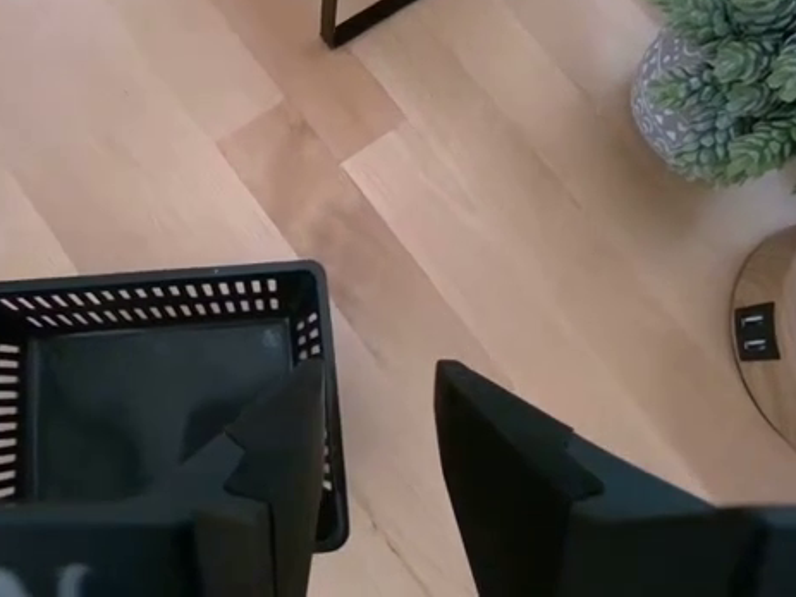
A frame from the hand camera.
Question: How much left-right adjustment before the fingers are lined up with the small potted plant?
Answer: right 163 millimeters

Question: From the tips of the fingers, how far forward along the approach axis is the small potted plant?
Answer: about 145 millimeters

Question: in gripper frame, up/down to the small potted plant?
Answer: up 57 millimeters

